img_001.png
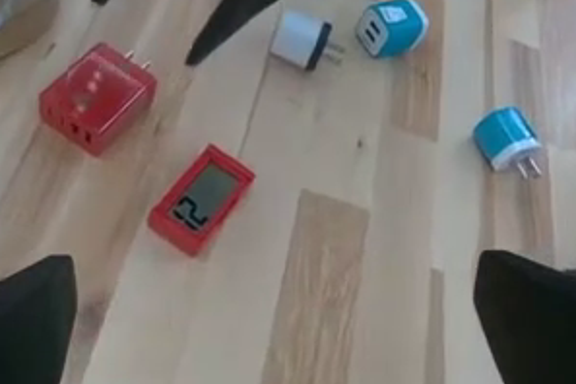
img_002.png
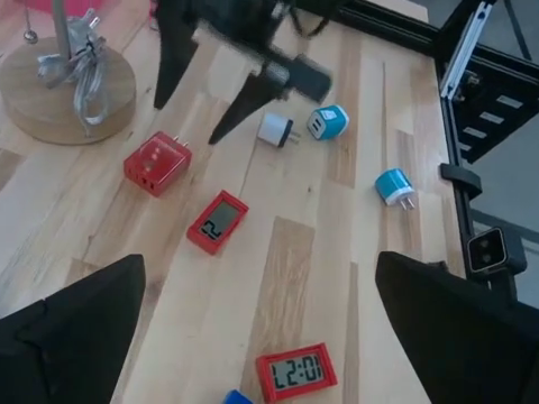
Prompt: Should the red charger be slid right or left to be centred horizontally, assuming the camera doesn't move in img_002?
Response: right

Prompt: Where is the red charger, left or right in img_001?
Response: left

